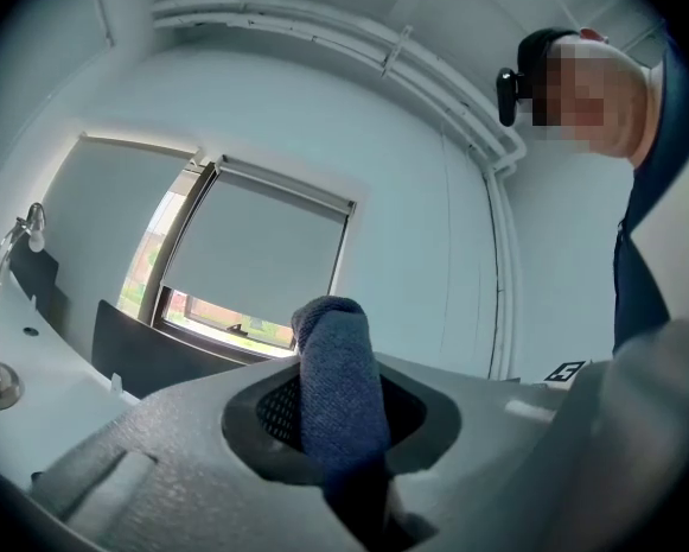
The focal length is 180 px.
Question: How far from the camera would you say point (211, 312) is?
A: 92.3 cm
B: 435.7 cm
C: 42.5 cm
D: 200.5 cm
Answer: A

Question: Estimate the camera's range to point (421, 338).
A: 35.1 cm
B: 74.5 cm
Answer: B

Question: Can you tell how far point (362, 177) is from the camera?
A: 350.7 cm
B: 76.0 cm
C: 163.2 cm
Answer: B

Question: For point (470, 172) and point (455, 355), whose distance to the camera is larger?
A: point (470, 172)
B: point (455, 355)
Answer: A

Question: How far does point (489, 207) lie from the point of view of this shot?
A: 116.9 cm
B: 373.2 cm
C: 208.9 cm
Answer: A

